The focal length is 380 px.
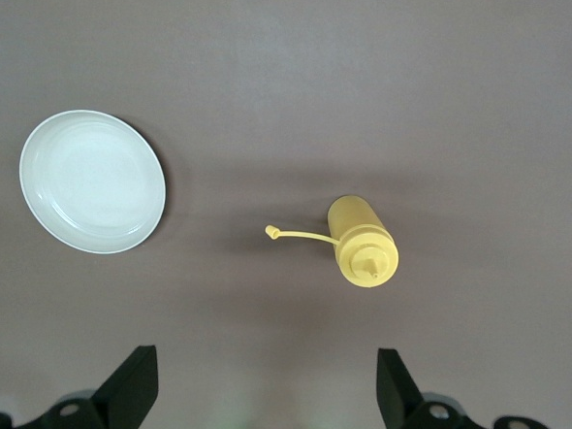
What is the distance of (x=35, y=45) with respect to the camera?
0.492m

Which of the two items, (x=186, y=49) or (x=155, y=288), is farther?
(x=155, y=288)

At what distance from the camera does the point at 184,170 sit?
530 millimetres

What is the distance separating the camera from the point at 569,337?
58.1 centimetres

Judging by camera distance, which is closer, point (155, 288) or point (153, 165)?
point (153, 165)

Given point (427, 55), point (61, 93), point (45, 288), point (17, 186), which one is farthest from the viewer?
point (45, 288)

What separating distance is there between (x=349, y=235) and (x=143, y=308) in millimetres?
380

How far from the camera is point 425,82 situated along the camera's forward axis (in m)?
0.485

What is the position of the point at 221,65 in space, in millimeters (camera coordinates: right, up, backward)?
(-83, 193, -489)

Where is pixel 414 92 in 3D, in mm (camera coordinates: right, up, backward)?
(168, 160, -489)

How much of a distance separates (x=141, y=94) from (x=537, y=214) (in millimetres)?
578

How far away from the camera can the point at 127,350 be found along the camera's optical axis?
616mm

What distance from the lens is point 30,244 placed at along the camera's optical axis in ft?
1.868

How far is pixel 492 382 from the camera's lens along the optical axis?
610 millimetres

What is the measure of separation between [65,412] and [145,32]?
48.8 centimetres

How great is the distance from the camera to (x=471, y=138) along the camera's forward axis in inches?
19.77

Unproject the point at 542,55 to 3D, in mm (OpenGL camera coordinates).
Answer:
(327, 203, -470)

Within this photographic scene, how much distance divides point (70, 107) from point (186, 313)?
339 millimetres

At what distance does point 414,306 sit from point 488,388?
0.209 meters

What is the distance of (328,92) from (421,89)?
12.2cm

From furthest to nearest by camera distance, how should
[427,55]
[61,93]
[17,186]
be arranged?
1. [17,186]
2. [61,93]
3. [427,55]

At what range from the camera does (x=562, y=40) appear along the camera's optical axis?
0.465 meters

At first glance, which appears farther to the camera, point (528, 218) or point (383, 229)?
point (528, 218)
